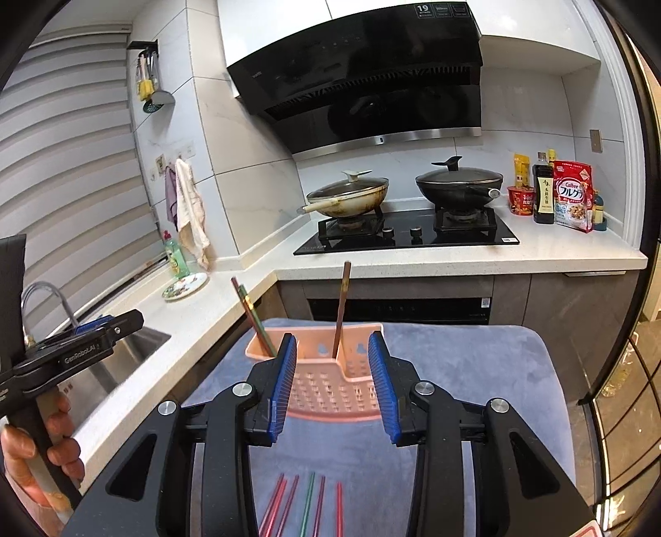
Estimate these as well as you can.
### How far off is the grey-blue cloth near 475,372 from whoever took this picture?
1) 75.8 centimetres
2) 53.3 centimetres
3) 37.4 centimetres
3

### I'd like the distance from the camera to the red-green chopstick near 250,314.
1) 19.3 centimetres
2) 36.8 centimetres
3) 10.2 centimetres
2

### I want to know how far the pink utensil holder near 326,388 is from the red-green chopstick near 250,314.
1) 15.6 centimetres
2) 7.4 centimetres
1

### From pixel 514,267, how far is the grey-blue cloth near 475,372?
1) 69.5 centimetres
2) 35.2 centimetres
2

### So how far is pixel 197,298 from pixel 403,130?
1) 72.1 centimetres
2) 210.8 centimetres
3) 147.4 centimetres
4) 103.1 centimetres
4

